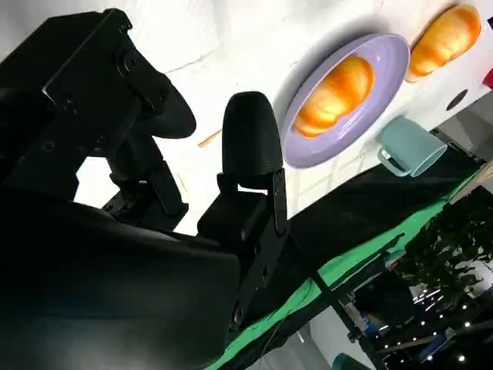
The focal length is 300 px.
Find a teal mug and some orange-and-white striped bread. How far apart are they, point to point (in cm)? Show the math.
Teal mug: at (407, 148), depth ~ 52.2 cm
Orange-and-white striped bread: at (337, 94), depth ~ 31.2 cm
Gap across the image ~ 18.9 cm
Depth gap = 52.2 - 31.2 = 21.0 cm
Distance = sqrt(gap across the image**2 + depth gap**2) = sqrt(18.9**2 + 21.0**2) = 28.3 cm
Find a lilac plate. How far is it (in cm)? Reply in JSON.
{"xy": [389, 68], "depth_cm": 38.0}
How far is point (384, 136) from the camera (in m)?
0.550
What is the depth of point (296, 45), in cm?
27.9
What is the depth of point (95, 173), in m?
0.263
